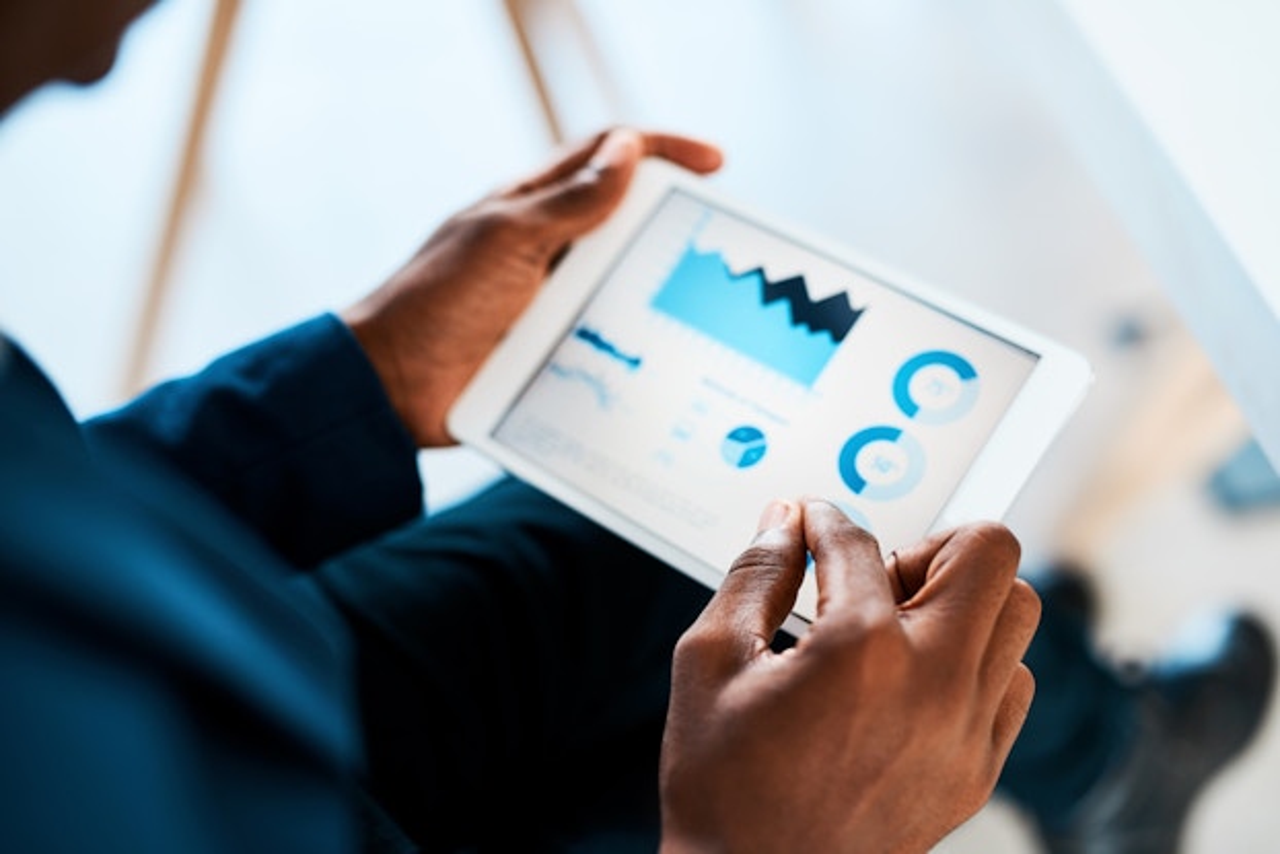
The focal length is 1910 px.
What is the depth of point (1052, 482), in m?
0.829
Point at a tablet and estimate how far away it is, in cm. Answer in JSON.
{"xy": [758, 383], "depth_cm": 61.5}
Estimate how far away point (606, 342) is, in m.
0.638
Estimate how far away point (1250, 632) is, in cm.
78.9
